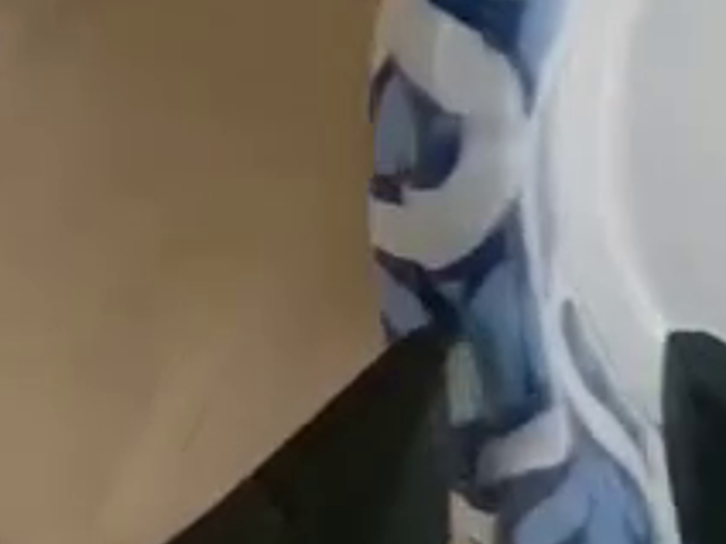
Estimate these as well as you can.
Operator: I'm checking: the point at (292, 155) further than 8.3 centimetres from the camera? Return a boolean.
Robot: True
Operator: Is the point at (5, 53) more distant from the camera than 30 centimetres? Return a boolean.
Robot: False
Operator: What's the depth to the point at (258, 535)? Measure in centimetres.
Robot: 6.8
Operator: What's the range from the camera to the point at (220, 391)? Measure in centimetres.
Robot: 16.0
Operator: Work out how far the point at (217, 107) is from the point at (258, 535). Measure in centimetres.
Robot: 9.3
